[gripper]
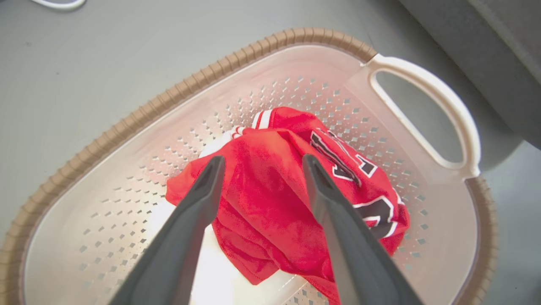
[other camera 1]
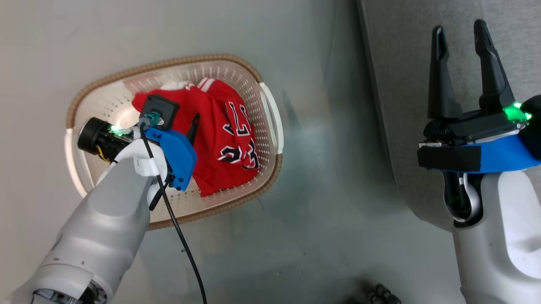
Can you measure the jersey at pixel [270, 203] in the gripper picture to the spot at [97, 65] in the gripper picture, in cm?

33.5cm.

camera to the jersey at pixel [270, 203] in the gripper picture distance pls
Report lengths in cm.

19.1cm.

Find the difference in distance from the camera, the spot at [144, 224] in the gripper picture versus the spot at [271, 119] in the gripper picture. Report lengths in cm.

3.2cm.

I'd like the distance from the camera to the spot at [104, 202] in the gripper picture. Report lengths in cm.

16.8cm.

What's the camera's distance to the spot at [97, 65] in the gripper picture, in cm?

30.4cm.

